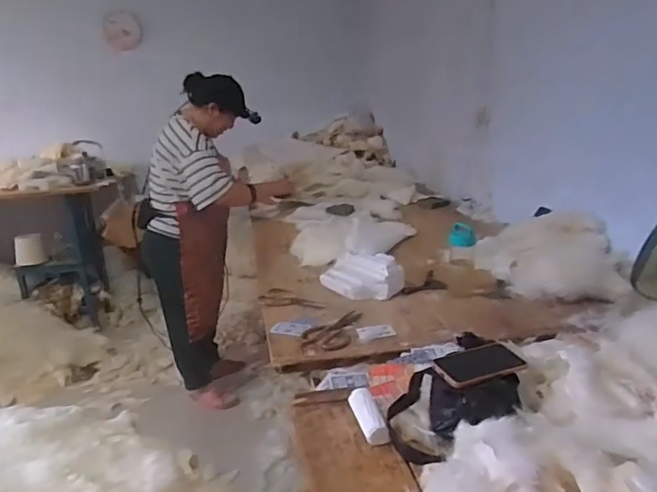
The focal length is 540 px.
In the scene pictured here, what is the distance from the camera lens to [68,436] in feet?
3.868

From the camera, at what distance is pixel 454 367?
105.3 centimetres

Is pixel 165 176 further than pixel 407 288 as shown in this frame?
Yes

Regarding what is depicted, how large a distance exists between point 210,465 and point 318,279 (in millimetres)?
1127

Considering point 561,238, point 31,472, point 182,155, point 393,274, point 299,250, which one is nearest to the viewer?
point 31,472

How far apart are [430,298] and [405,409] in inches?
21.81

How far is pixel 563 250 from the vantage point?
1.580 meters

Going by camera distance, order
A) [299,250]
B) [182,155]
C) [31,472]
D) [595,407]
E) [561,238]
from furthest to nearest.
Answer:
[182,155] > [299,250] > [561,238] > [31,472] > [595,407]

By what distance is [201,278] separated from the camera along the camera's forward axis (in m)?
2.481

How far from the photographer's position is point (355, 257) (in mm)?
1601

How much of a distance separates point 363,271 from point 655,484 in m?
0.937

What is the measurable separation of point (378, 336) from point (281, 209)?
1.408 meters

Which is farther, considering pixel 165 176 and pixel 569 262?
pixel 165 176

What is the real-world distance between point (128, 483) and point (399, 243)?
132.2 centimetres

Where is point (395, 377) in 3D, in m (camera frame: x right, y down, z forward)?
(0.140, 0.274, 1.112)

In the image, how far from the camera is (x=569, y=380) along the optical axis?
0.941 m

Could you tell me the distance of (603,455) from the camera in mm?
724

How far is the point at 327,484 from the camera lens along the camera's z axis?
0.814 meters

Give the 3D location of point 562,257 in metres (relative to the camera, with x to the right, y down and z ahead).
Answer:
(0.686, 0.035, 1.572)

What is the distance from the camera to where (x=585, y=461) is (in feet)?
2.317

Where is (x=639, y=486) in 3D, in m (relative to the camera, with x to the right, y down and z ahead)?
(0.379, 0.294, 0.655)

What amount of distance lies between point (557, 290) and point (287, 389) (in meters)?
1.694

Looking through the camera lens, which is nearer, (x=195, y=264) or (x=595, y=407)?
(x=595, y=407)
